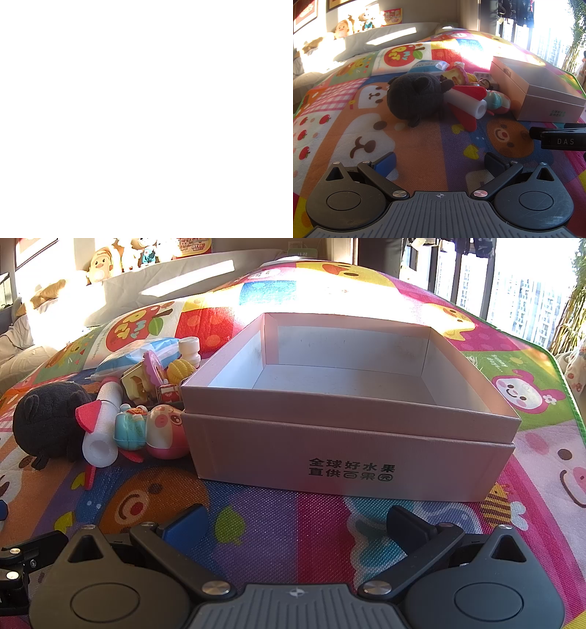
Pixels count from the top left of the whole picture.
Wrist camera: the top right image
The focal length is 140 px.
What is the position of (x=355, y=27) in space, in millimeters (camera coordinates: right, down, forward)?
(-1029, -1132, 1119)

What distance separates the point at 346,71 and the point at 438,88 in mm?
432

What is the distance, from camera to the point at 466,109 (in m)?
0.19

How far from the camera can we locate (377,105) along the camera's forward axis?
246mm

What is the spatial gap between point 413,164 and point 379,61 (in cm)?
40.7

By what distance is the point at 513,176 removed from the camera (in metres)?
0.07

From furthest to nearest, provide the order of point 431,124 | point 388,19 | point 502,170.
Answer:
point 388,19
point 431,124
point 502,170

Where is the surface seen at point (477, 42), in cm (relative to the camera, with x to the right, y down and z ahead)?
(15.0, -31.8, 47.5)

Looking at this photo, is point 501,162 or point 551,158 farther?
point 551,158

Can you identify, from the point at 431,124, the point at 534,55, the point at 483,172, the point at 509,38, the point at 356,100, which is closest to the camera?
the point at 483,172

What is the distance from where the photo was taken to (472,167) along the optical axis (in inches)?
5.77

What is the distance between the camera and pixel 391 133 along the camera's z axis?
0.618 ft

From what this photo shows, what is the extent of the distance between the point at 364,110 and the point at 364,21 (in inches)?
64.35

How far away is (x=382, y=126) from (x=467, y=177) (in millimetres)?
146

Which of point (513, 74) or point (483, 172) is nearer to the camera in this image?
point (483, 172)

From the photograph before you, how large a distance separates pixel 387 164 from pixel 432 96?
0.345ft

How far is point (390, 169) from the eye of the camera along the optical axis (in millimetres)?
119

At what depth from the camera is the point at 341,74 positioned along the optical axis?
0.40 meters

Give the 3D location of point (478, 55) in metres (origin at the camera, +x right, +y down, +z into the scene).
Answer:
(0.134, -0.229, 0.432)

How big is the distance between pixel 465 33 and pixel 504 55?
223mm

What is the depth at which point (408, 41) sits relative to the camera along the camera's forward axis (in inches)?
47.03

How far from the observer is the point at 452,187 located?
0.13 meters
